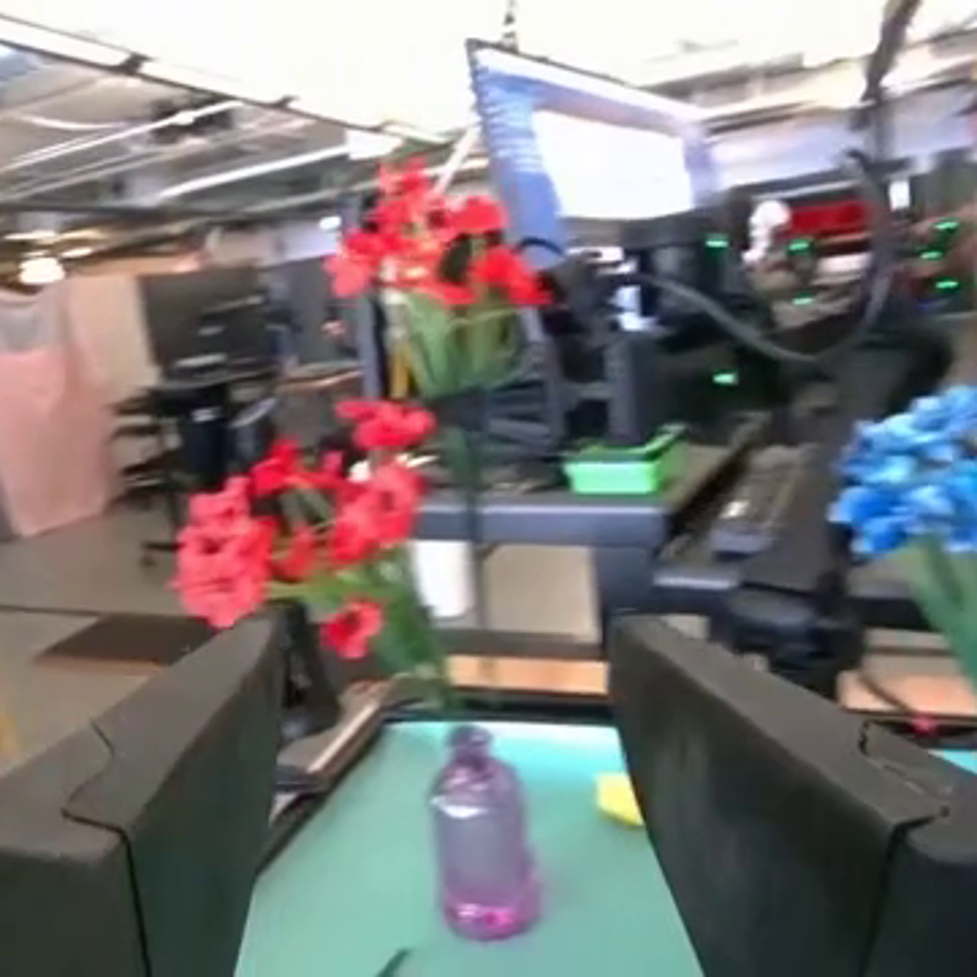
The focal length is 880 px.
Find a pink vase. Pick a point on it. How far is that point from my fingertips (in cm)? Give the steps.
Where the fingertips would meet: pixel (453, 650), depth ≈ 11.0 cm
Pink vase: pixel (492, 894), depth ≈ 54.4 cm
Forward = object depth − fingertip depth = 54.4 − 11.0 = 43.4 cm
Right of the fingertips ≈ 6.5 cm
Down from the fingertips ≈ 22.8 cm
Total distance = √(forward² + right² + down²) = √(43.4² + 6.5² + 22.8²) = 49.5 cm
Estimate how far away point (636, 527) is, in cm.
98.1
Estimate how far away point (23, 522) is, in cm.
560.3
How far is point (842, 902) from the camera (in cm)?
6.2
